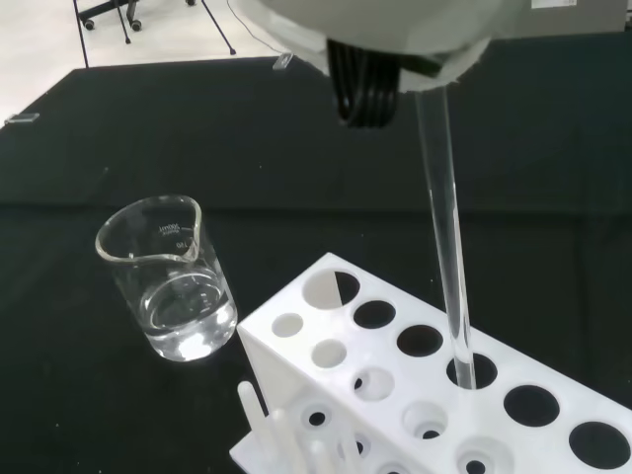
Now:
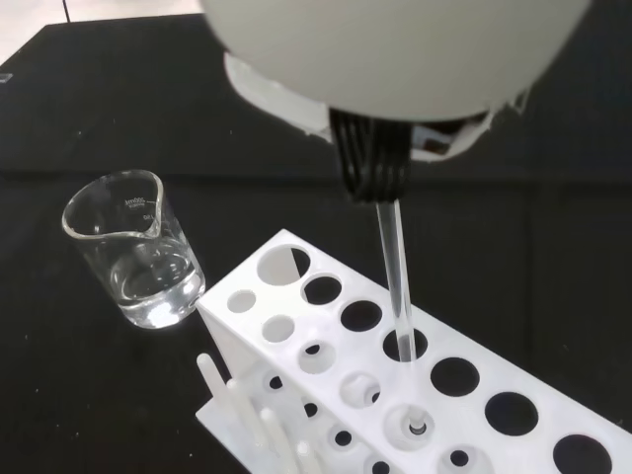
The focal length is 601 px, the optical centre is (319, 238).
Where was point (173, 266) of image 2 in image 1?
[204, 296]
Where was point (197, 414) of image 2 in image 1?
[231, 451]
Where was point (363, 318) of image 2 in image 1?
[422, 343]
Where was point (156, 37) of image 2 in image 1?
[184, 78]
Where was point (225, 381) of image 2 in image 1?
[260, 418]
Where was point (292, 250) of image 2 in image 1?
[337, 274]
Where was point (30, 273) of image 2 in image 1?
[53, 304]
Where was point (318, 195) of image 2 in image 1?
[353, 227]
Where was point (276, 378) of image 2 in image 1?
[318, 414]
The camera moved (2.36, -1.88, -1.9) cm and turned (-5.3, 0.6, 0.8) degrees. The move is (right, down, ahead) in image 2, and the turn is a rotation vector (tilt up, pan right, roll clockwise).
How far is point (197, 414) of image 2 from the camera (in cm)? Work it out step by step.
In image 1: (231, 451)
Lens distortion: small
With the camera's turn undone = (231, 451) rotated by (5.3, -0.6, -0.8) degrees = (230, 392)
Parallax in x = 230 - 197 = 33 px
Pixels from centre = 230 - 319 = -89 px
Depth = (focal length · move right - pixels from centre · move ahead) / parallax = (601 · 2.36 - (-89) · (-1.9)) / 33 = (1418.36 - 169.1) / 33 = 1249.26 / 33 = 37.9 cm
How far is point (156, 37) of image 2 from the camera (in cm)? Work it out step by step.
In image 1: (184, 78)
Lens distortion: small
With the camera's turn undone = (184, 78) rotated by (5.3, -0.6, -0.8) degrees = (171, 18)
Parallax in y = 18 - 37 = -19 px
Pixels from centre = 18 - 238 = -220 px
Depth = (focal length · move down - pixels from centre · move ahead) / parallax = (601 · (-1.88) - (-220) · (-1.9)) / (-19) = (-1129.88 - 418) / (-19) = -1547.88 / (-19) = 81.5 cm
